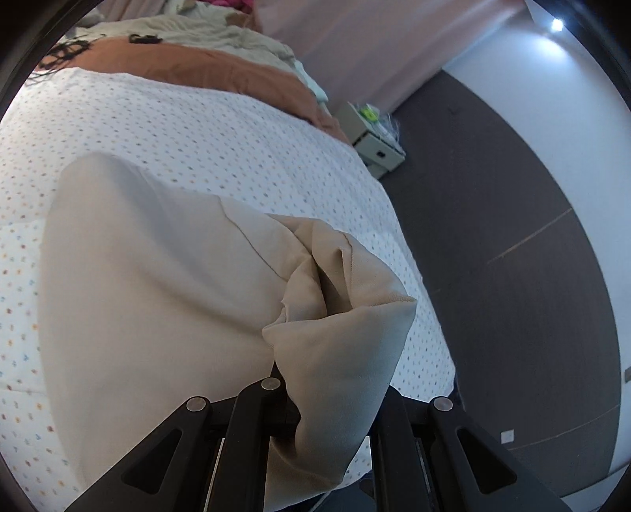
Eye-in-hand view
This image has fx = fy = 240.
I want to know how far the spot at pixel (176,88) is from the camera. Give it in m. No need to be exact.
0.38 meters

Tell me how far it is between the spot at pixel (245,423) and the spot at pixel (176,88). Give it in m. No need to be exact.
0.66 meters

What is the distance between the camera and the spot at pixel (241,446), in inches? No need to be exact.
2 inches

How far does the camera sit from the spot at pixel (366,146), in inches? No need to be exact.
51 inches

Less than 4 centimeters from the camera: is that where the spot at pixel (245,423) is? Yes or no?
no

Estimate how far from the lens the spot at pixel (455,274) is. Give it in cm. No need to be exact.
127 centimeters

